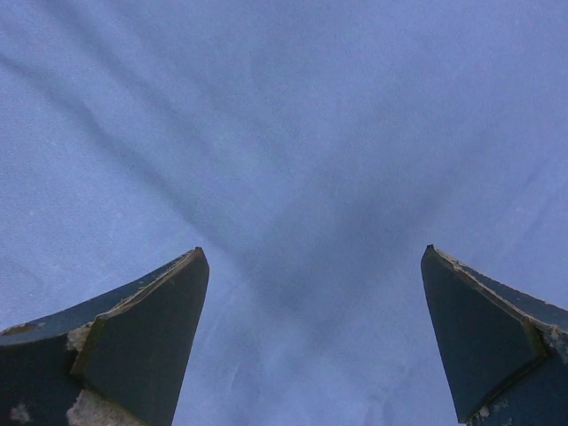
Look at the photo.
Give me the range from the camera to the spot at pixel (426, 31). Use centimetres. 23.0
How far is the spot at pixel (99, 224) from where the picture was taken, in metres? 0.205
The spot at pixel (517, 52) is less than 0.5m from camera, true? Yes
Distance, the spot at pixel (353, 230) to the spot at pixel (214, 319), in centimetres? 9.5
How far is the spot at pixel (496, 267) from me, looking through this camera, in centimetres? 24.7
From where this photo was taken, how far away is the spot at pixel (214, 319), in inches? 8.6
